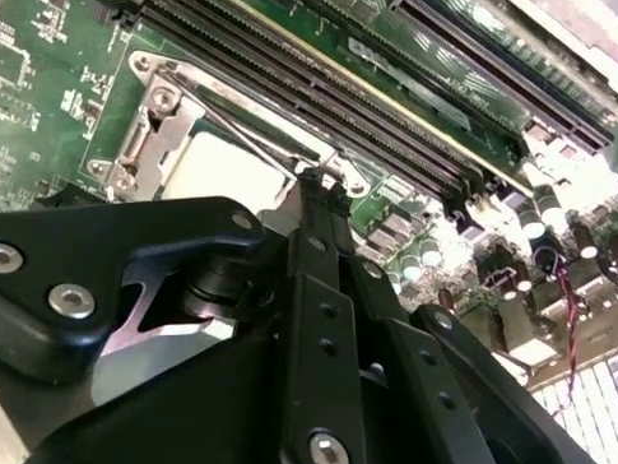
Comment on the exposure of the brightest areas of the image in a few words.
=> Overexposed and washed out in places.
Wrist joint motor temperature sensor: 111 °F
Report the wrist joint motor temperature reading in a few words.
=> 111 °F
what depth is point [307, 208] at
(in millimetres)
=> 139
From the camera, how far is point [410, 31] in millimetres?
=> 163
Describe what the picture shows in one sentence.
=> A black robotic gripper reaches over a green computer motherboard, with its tip near the processor socket and long memory slots beside it.
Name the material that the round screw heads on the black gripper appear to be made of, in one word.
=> Metal
What depth does the camera see the cpu at [233, 170] at in millimetres?
=> 194
